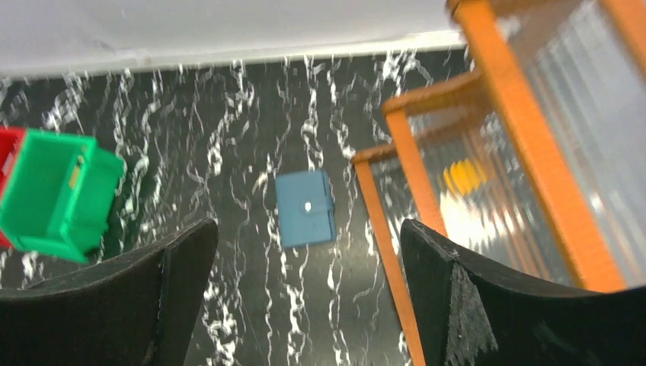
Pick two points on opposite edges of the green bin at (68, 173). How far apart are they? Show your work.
Physical size ≈ 18.6 cm
Edge pixels: (42, 252), (78, 136)
Size in the image = √((78 − 42)² + (252 − 136)²) = 121 px
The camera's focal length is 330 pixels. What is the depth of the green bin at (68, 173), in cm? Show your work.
Distance = focal length × physical size ÷ size in the image = 330 × 18.6 ÷ 121 = 50.7 cm
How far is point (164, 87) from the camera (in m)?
0.580
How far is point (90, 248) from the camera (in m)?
0.514
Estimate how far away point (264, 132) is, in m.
0.535
